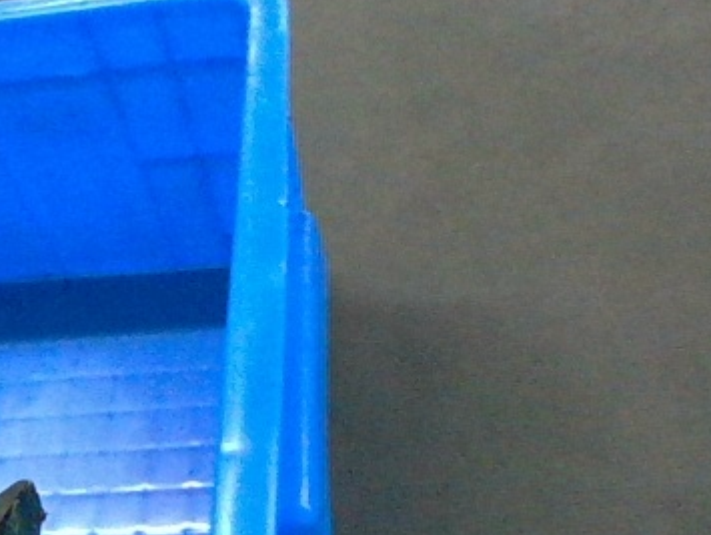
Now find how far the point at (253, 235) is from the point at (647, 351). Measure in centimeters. Estimated: 23.3 centimeters.
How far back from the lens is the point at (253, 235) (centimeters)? 22.8 centimeters or so.
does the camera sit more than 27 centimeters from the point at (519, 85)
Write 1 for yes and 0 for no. 1
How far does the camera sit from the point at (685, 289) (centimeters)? About 40.8 centimeters from the camera.
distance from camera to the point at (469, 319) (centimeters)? Estimated at 40.4 centimeters.
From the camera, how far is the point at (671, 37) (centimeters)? Close to 54.8 centimeters.
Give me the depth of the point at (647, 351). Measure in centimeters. 38.5 centimeters.
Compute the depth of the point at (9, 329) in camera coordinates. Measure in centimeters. 40.5 centimeters.
